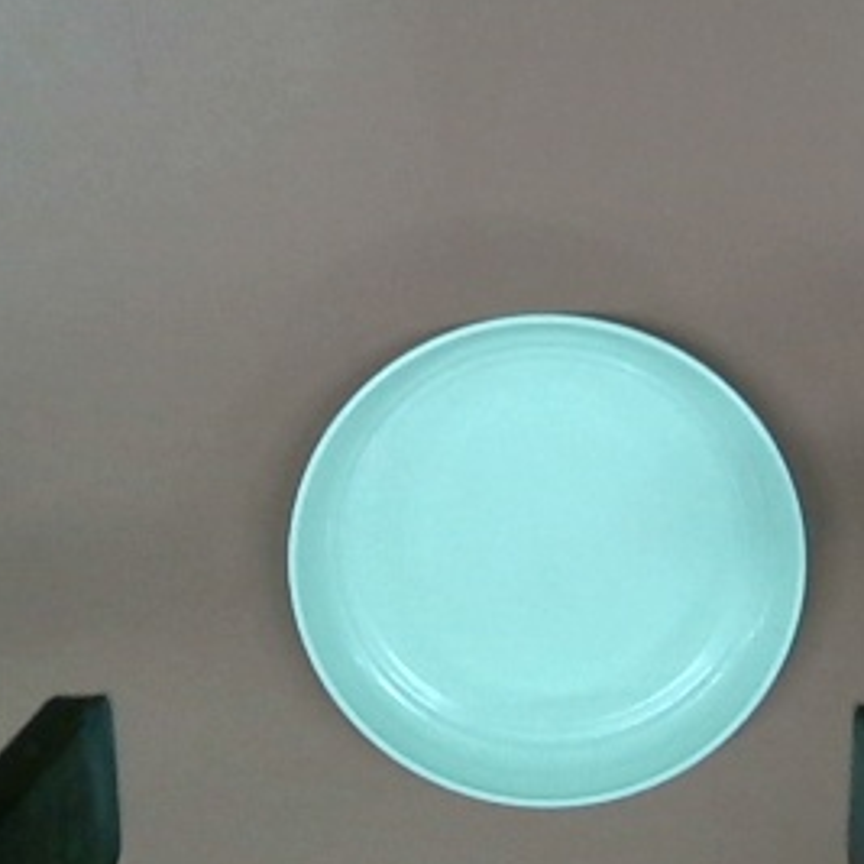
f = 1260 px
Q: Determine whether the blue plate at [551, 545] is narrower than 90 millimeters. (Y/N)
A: N.
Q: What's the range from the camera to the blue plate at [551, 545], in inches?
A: Depth: 19.7 inches.
